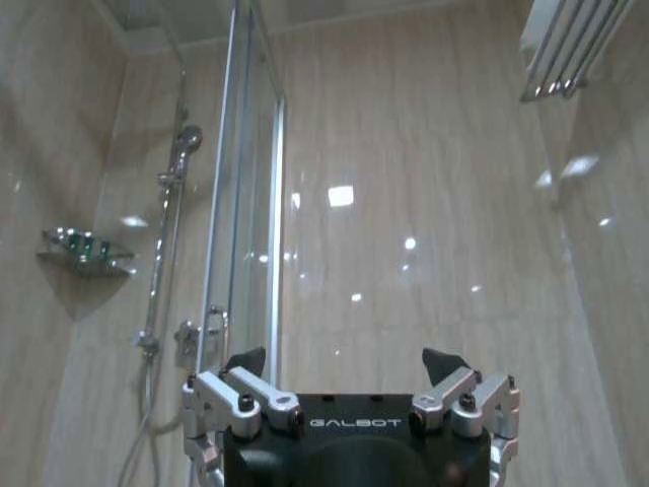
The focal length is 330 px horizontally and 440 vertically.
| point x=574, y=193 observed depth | 1.1 m |
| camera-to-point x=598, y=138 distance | 1.0 m |
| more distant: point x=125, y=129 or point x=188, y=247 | point x=125, y=129 |
